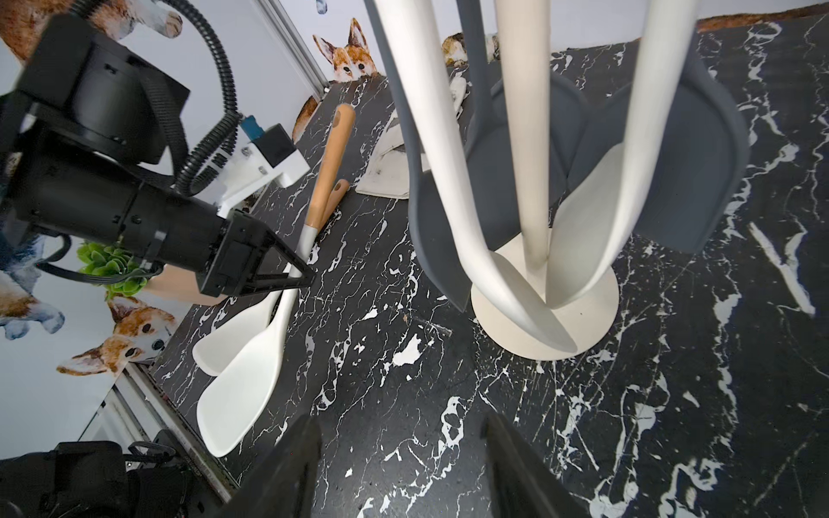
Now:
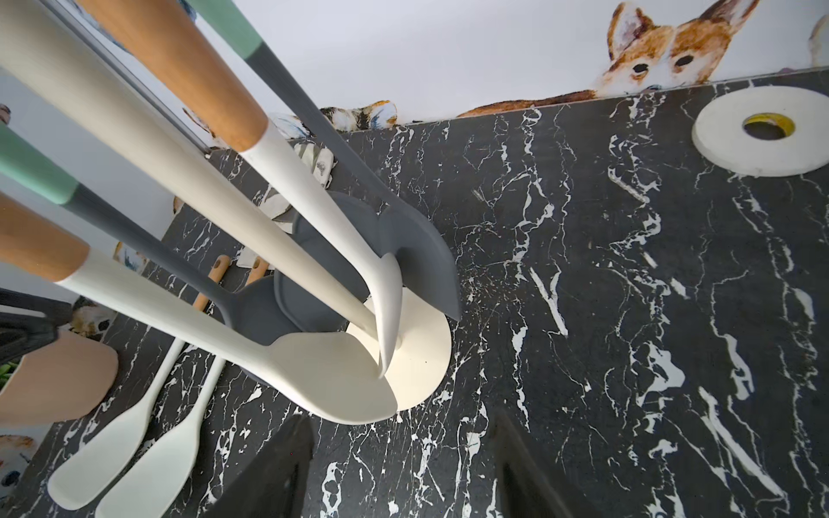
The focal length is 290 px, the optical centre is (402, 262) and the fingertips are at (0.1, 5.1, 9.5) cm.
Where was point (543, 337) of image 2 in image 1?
[769, 311]
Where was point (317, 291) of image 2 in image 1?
[527, 185]
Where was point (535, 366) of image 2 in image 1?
[752, 344]
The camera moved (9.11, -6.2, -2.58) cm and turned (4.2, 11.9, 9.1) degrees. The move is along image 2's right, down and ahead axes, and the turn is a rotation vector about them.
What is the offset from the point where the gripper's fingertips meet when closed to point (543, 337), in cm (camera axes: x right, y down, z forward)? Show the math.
Same point in image 1: (769, 311)
Lens distortion: small
With the camera's turn undone = (769, 311) rotated by (-4.2, -11.9, -9.1) degrees = (649, 278)
Parallax in x = 649 - 543 = 106 px
Pixels from centre = 649 - 402 = 247 px
Depth = (focal length * move right - pixels from centre * move ahead) / parallax = (290 * 9.11 - 247 * (-2.58)) / 106 = (2641.9 - (-637.26)) / 106 = 3279.16 / 106 = 30.9 cm
Right of the camera ≈ 15.1 cm
Down from the camera ≈ 7.5 cm
From the fingertips = (right, down, depth) - fingertips = (15.1, 7.5, 30.9) - (0.1, 5.1, 9.5) = (15.0, 2.4, 21.4) cm
Between the fingers? no
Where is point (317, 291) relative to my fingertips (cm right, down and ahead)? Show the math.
Same point in image 1: (527, 185)
Lens distortion: small
With the camera's turn undone = (527, 185) rotated by (-4.2, -11.9, -9.1) degrees = (448, 198)
Parallax in x = 448 - 317 = 131 px
Pixels from centre = 448 - 402 = 46 px
Depth = (focal length * move right - pixels from centre * move ahead) / parallax = (290 * 9.11 - 46 * (-2.58)) / 131 = (2641.9 - (-118.68)) / 131 = 2760.58 / 131 = 21.1 cm
Right of the camera = (x - centre x) * depth / focal length = (317 - 402) * 21.1 / 290 = -6.2 cm
Down from the camera = (y - centre y) * depth / focal length = (291 - 262) * 21.1 / 290 = 2.1 cm
From the fingertips = (right, down, depth) - fingertips = (-6.2, 2.1, 21.1) - (0.1, 5.1, 9.5) = (-6.3, -3.0, 11.6) cm
Between the fingers? no
